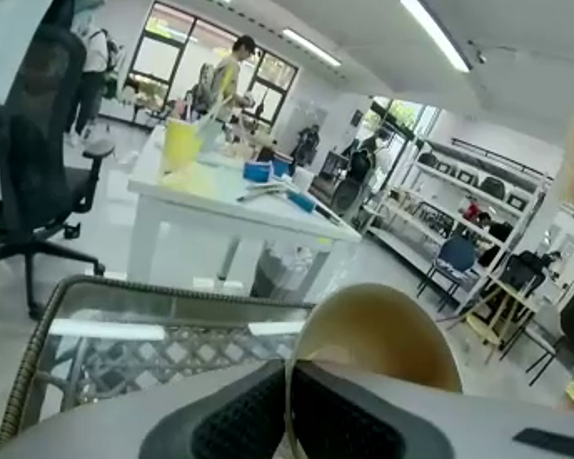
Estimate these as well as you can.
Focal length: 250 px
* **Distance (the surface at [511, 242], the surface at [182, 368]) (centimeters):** 365
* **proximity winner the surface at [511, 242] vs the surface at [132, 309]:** surface at [132, 309]
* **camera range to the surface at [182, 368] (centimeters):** 28
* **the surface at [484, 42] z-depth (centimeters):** 192
